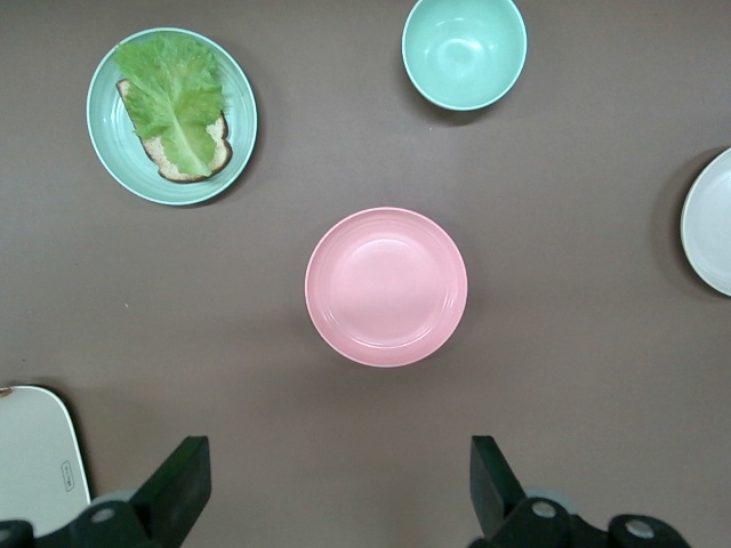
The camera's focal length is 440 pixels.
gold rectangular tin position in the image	Not in view.
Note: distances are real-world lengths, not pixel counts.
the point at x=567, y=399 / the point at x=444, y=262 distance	9.9 in.
